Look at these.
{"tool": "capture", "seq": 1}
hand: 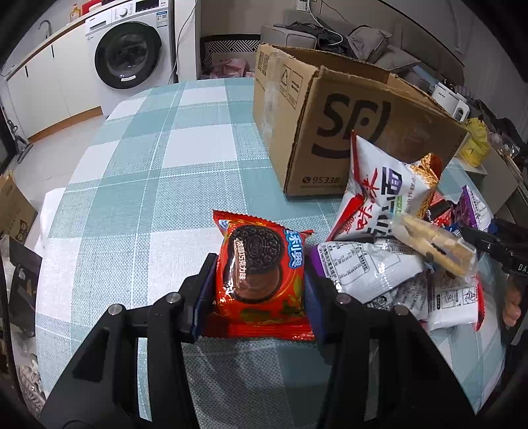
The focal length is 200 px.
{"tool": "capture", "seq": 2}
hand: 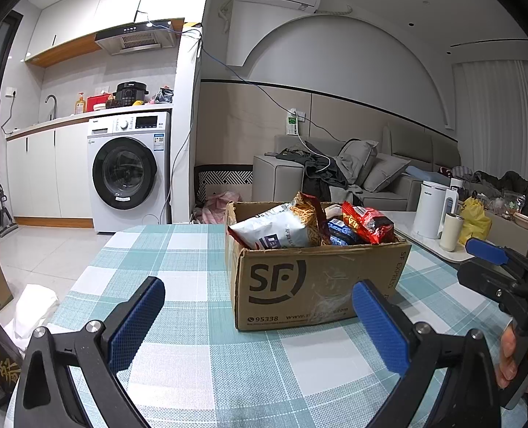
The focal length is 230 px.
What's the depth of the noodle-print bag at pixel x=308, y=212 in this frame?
Approx. 22.0 centimeters.
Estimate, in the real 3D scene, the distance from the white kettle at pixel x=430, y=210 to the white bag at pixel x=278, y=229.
Approx. 103.6 centimeters.
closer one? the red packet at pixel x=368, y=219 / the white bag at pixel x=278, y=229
The white bag.
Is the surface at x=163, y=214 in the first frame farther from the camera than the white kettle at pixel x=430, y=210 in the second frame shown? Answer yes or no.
No.
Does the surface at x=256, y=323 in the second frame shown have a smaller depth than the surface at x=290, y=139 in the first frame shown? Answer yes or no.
No.
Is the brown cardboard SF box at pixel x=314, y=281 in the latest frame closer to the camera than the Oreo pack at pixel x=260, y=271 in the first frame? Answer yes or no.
No.
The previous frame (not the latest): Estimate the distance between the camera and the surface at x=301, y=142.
Approx. 15.0 centimeters.
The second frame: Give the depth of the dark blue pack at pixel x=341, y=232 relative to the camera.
Approx. 29.0 centimeters.
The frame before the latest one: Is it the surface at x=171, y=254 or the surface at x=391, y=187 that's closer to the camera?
The surface at x=391, y=187.
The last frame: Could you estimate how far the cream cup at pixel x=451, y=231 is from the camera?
Approx. 74.4 centimeters.
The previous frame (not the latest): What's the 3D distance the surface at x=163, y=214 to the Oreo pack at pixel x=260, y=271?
Approx. 12.7 centimeters.
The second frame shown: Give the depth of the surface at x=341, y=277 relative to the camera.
Approx. 23.7 centimeters.
